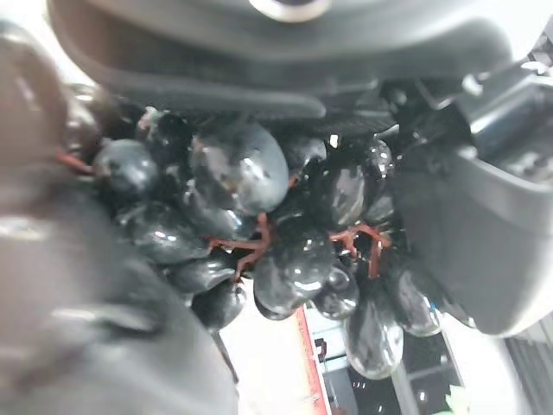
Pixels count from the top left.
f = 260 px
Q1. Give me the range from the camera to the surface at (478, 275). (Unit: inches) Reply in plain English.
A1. Seen from the camera, the surface at (478, 275) lies at a depth of 2.7 inches.

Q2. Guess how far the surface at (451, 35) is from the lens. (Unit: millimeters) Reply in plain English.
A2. In camera coordinates, the surface at (451, 35) has a depth of 47 millimeters.

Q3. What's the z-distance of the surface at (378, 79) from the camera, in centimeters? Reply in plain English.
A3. From where the picture was taken, the surface at (378, 79) is about 5.5 centimeters away.

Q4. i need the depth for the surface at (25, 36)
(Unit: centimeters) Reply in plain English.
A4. Seen from the camera, the surface at (25, 36) lies at a depth of 6.5 centimeters.

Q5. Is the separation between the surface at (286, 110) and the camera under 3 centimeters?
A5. No.

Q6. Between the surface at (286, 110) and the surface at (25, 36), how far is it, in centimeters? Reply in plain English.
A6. The real-world distance between the surface at (25, 36) and the surface at (286, 110) is approximately 7.0 centimeters.

